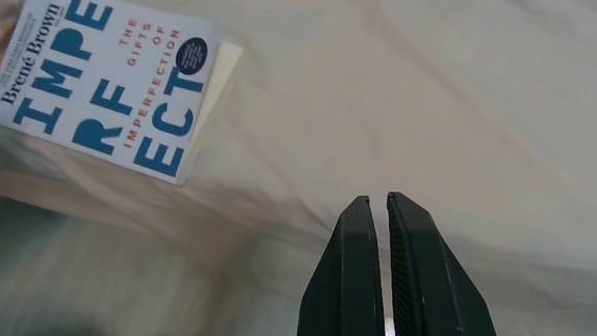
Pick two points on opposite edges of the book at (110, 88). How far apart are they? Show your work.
True size ~ 13.9 cm
Edge pixels: (88, 152), (139, 6)
Apparent size = sqrt((139 - 88)**2 + (152 - 6)**2) = 155 px
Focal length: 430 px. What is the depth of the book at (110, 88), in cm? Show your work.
Depth = focal length * true size / apparent size = 430 * 13.9 / 155 = 38.6 cm
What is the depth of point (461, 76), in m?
0.389
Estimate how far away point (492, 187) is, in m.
0.351
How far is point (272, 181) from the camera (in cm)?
35.4
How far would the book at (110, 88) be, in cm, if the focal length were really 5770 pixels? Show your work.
Depth = focal length * true size / apparent size = 5770 * 13.9 / 155 = 517.4 cm
